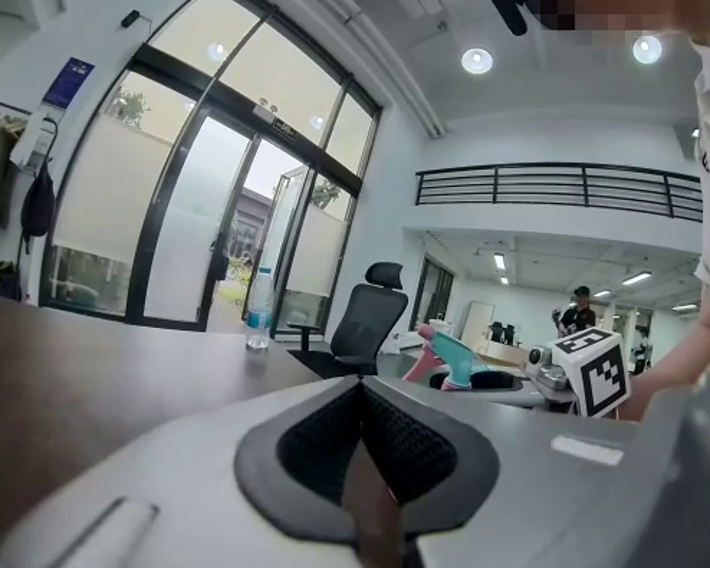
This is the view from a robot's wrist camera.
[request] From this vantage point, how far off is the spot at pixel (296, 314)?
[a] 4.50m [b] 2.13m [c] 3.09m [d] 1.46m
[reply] [c] 3.09m
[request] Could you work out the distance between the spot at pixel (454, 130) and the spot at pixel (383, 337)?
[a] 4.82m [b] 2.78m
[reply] [a] 4.82m
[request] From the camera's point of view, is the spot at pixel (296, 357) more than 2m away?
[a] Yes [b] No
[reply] [b] No
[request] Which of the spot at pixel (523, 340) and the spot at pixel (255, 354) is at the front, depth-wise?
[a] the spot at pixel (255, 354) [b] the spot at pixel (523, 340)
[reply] [a] the spot at pixel (255, 354)
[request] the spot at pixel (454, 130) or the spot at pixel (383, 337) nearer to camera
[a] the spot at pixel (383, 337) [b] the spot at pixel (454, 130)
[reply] [a] the spot at pixel (383, 337)
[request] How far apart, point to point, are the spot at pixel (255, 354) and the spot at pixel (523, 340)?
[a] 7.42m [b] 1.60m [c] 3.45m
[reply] [a] 7.42m
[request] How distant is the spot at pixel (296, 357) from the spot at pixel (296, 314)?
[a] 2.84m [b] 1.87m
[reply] [b] 1.87m
